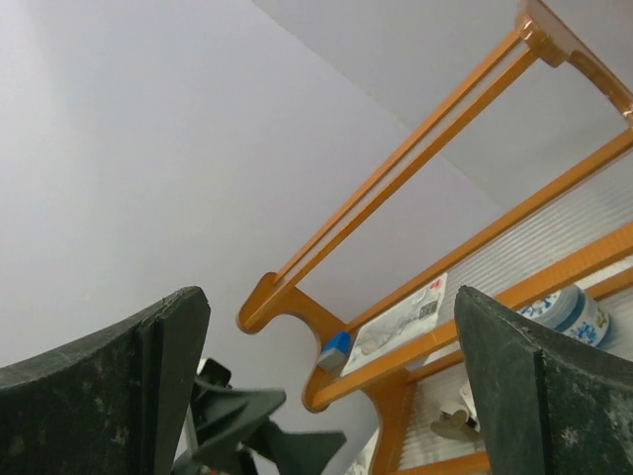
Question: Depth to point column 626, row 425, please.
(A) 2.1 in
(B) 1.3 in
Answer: A

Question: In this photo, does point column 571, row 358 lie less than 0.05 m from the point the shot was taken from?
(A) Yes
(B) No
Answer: B

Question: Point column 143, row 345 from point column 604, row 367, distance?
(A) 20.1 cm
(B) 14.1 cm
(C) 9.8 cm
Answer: C

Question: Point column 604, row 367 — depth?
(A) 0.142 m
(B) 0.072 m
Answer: B

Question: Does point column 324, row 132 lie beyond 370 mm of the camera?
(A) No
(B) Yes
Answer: B

